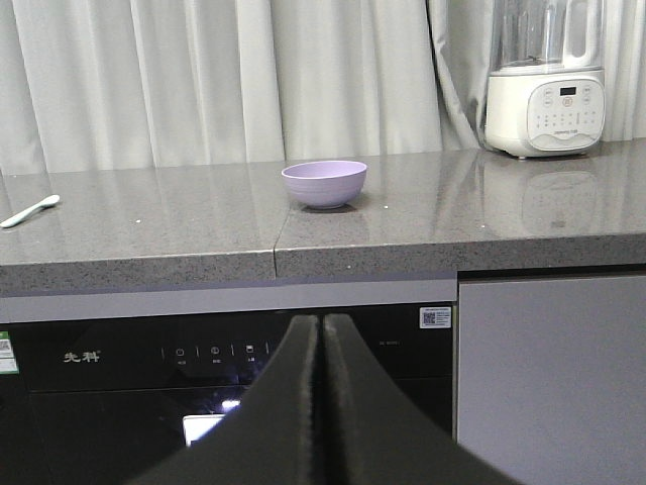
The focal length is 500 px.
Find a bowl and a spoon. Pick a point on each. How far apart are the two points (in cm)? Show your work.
Bowl: pixel (326, 184), depth: about 72.7 cm
Spoon: pixel (50, 201), depth: about 91.4 cm
Difference across the image: about 49.5 cm
Depth difference = 91.4 - 72.7 = 18.7 cm
Straight-line distance = sqrt(difference across the image^2 + depth difference^2) = sqrt(49.5^2 + 18.7^2) = 52.9 cm
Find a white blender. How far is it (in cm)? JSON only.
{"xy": [546, 103], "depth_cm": 96.1}
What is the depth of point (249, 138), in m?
1.23
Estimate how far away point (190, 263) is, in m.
0.63
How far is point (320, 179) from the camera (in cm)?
72.4
